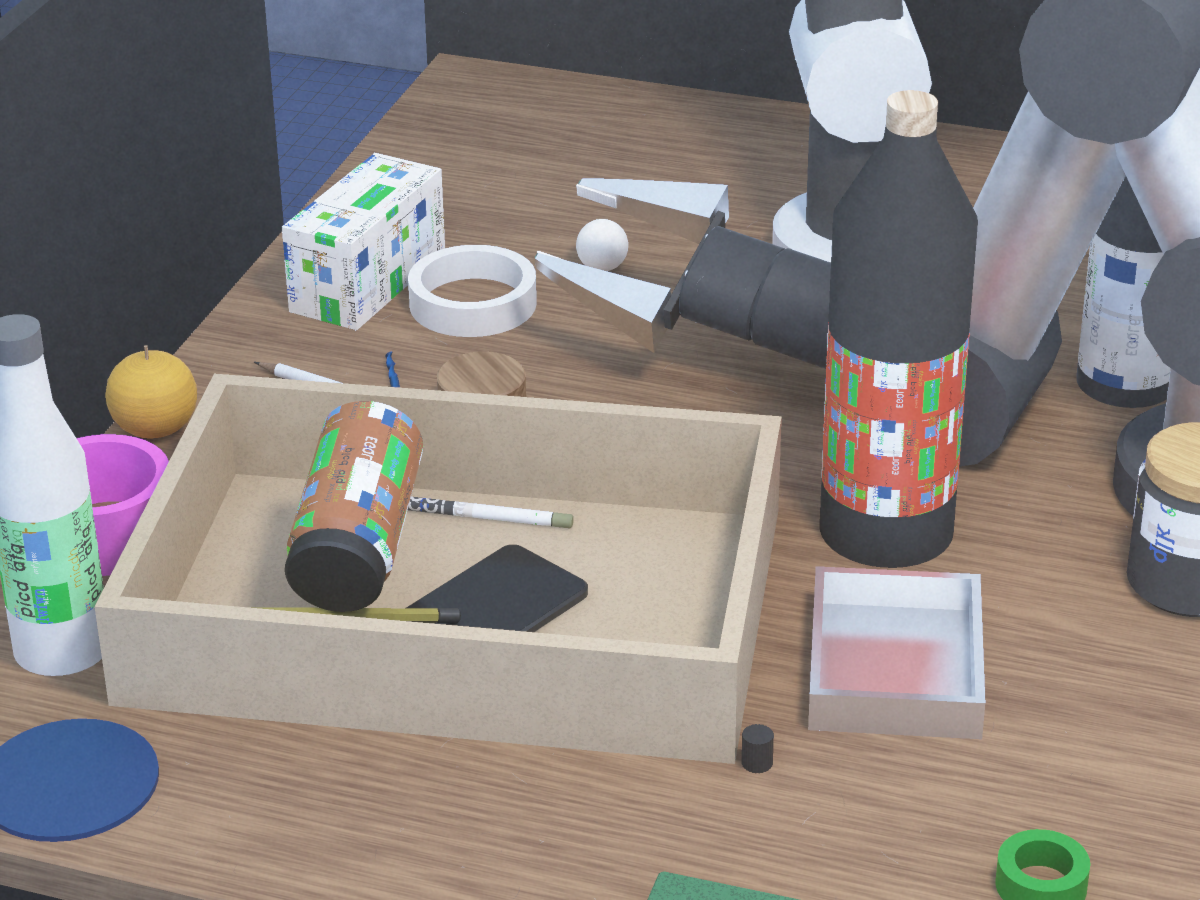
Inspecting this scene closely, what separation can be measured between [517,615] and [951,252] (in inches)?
13.75

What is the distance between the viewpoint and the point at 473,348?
1959 mm

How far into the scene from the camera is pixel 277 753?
1582 millimetres

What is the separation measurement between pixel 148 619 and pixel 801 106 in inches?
36.01

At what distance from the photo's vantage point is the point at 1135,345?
6.089 feet

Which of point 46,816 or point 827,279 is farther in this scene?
point 827,279

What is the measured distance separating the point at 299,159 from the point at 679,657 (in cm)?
257.9

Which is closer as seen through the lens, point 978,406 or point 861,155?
point 978,406

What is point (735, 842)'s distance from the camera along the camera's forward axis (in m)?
1.514

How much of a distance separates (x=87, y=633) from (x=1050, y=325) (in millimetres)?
683

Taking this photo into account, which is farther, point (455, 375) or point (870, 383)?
point (455, 375)

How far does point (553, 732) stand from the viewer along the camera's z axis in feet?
5.179

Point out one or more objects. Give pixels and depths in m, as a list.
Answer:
- ball (602, 244): 2.024 m
- jar (353, 506): 1.612 m

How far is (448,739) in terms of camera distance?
159.1 cm

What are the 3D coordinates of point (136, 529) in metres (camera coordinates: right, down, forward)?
(-0.284, 0.049, 1.644)

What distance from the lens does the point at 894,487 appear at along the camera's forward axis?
169.5 centimetres

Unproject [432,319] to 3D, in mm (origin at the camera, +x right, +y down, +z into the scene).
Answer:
(-123, -96, 1975)

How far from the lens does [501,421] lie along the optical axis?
69.44 inches
